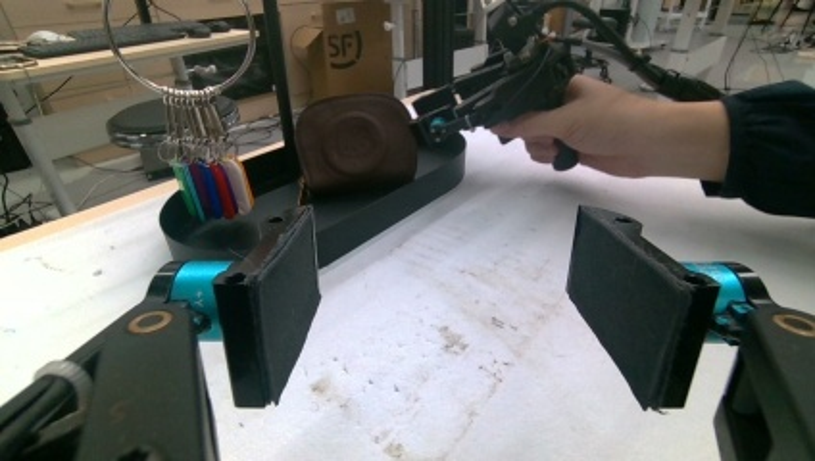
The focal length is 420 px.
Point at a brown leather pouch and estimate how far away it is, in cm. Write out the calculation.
Location: (354, 139)
Edges: (297, 149), (411, 136)
Span in the image = sqrt((411 - 297)^2 + (149 - 136)^2) = 115 px
Actual span: about 9.6 cm
Distance from the camera = focal length * actual span / span in the image = 420 * 9.6 / 115 = 35.1 cm
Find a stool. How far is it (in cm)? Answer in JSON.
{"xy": [137, 125], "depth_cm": 99.9}
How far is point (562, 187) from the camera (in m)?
0.393
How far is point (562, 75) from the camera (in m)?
0.312
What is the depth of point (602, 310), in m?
0.095
